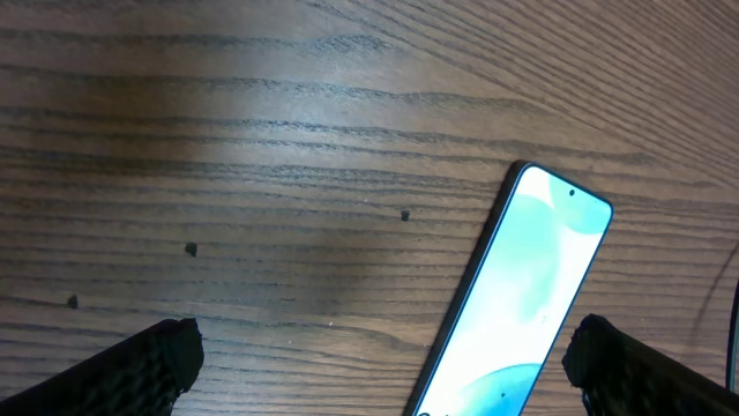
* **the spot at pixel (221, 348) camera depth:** 156 mm.
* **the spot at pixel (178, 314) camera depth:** 146 mm.
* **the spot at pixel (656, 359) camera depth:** 71 mm.
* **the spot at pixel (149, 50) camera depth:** 124 mm.
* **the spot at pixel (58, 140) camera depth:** 120 mm.
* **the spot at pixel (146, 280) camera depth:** 140 mm.
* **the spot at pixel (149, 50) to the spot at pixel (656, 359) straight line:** 161 mm.
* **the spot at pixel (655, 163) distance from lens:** 230 mm.
